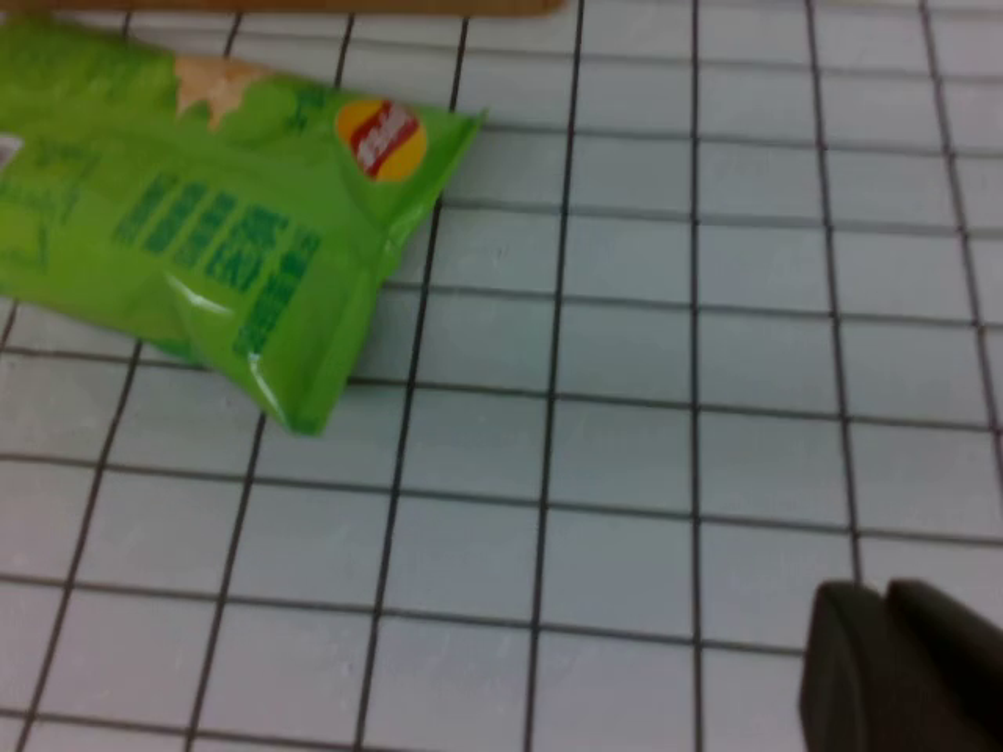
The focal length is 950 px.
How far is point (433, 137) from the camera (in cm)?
32.4
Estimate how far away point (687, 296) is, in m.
0.336
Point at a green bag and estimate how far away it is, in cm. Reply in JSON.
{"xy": [221, 210], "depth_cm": 28.8}
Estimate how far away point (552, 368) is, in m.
0.324
